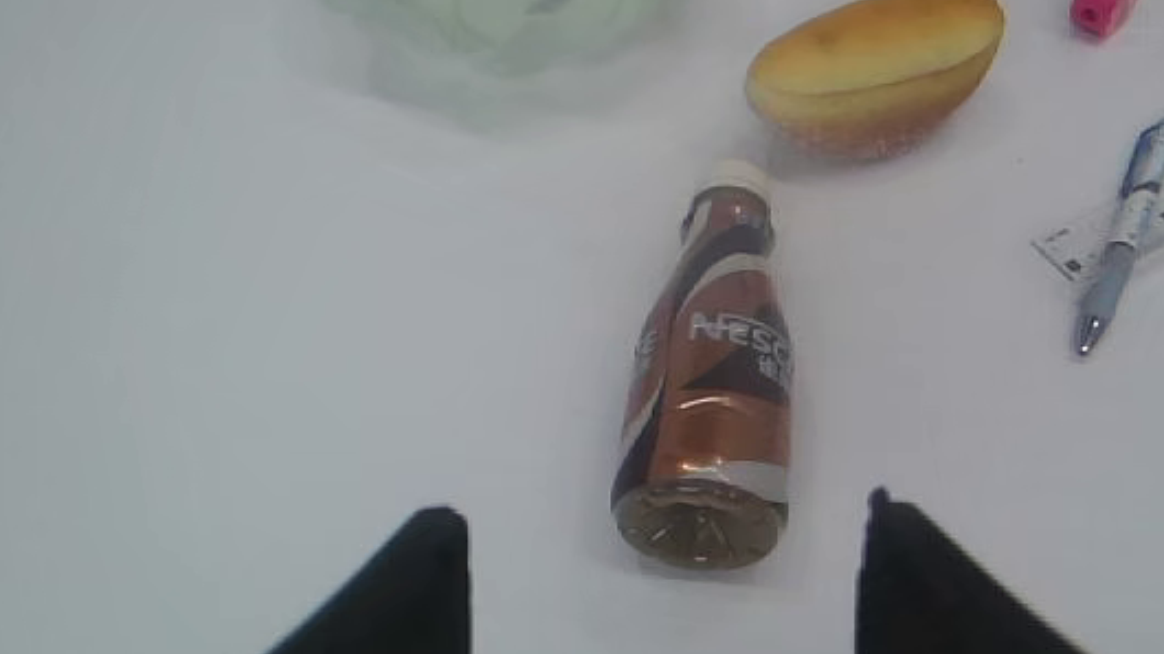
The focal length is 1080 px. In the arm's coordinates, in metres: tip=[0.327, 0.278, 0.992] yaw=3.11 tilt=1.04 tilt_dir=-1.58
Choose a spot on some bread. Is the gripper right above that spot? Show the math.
Bread: pixel (873, 71)
Going straight down, the gripper lands: below the image
Error right in the image: about 0.083 m
Error up in the image: about 0.300 m
Image right, in the arm's axes = (cos(yaw), sin(yaw)) = (cos(3.11), sin(3.11)) = (-1.000, 0.032)
Image up, in the arm's axes = (-sin(yaw), cos(yaw)) = (-0.032, -1.000)
Move = error right * image right + error up * image up = 0.083 * (-1.000, 0.032) + 0.300 * (-0.032, -1.000) = (-0.093, -0.297) m
Goal = tip + move = (0.327, 0.278) + (-0.093, -0.297) = (0.234, -0.019) m
Length of the move = sqrt((-0.093)^2 + (-0.297)^2) = 0.311 m
Lined up (within 0.02 m)? 0.311 >= 0.02, so no
